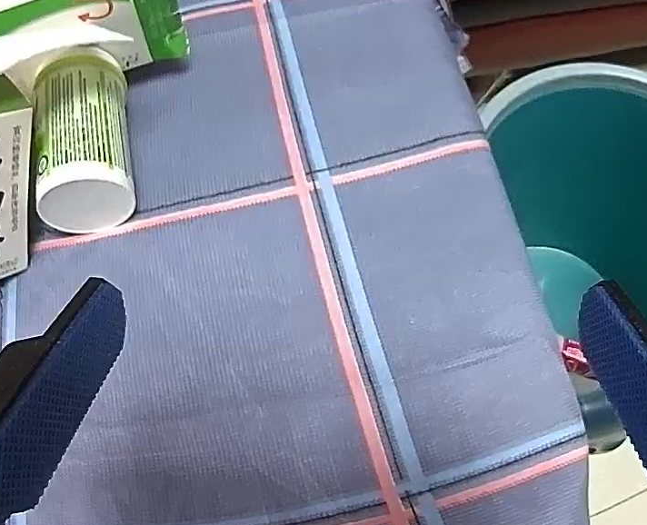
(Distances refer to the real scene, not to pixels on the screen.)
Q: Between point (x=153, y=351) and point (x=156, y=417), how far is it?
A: About 3.1 cm
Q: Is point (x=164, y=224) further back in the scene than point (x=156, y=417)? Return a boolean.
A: True
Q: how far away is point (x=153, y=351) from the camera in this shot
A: About 24.6 cm
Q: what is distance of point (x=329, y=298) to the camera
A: About 25.2 cm
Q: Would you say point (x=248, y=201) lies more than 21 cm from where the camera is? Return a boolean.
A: True
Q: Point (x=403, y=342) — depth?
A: About 24.0 cm
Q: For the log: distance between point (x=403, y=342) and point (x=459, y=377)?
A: About 2.9 cm
